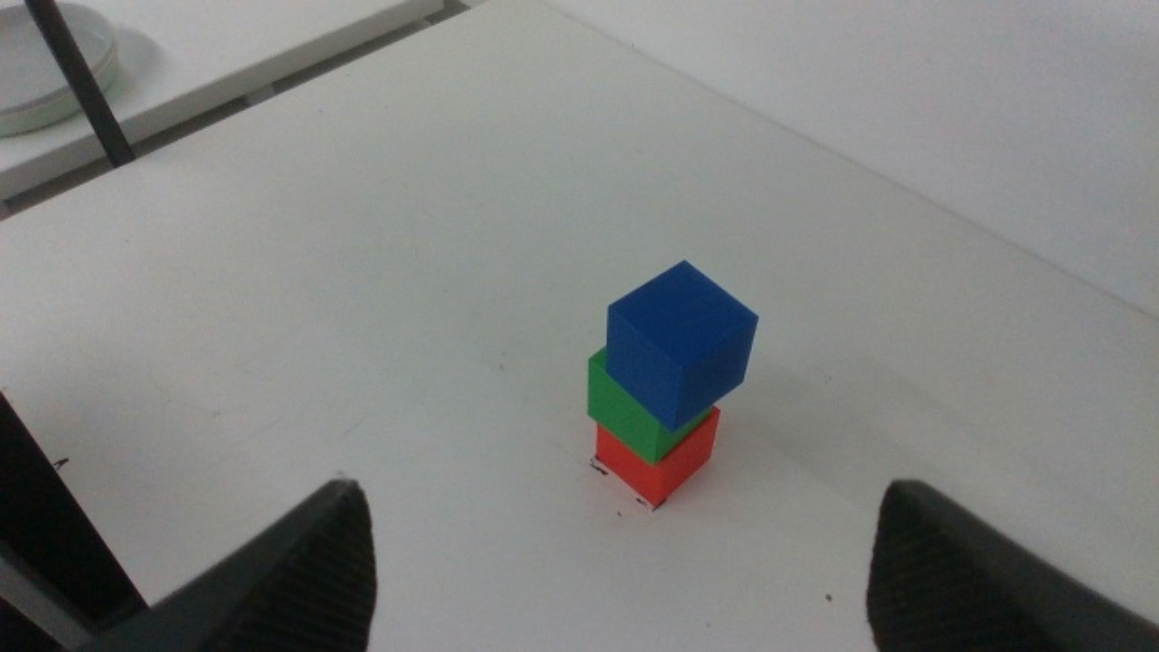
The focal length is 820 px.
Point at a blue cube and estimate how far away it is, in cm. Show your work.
Position in the image: (681, 328)
Endpoints: (629, 295), (730, 389)
Apparent size = √((730 − 629)² + (389 − 295)²) = 138 px
Physical size ≈ 6.8 cm
Distance from the camera = focal length × physical size / apparent size = 820 × 6.8 / 138 = 40.4 cm
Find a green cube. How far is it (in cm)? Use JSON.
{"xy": [618, 410], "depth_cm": 43.4}
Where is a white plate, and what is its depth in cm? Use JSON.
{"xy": [38, 100], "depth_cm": 68.9}
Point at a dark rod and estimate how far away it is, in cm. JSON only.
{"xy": [62, 33], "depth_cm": 58.8}
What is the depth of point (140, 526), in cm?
46.3
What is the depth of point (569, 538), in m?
0.460
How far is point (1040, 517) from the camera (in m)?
0.476
